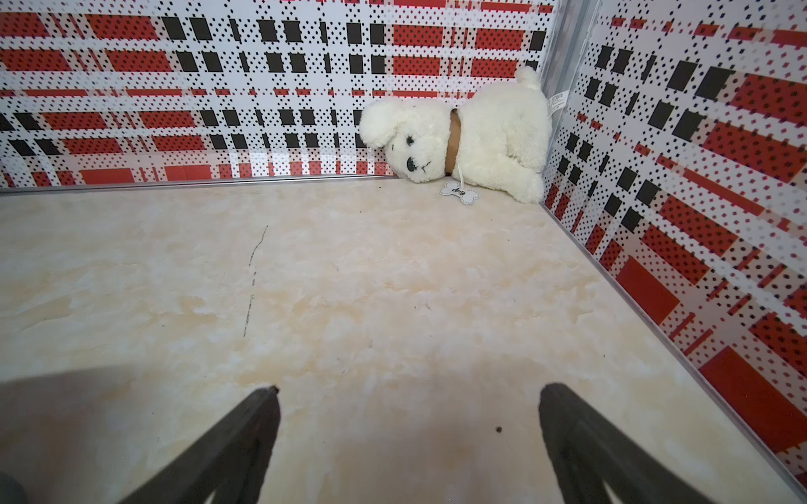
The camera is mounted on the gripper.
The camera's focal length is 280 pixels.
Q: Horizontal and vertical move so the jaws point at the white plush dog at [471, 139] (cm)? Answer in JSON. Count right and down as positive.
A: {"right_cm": 8.9, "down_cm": -4.0}
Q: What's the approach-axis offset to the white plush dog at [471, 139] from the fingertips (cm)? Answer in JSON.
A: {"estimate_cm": 34.8}
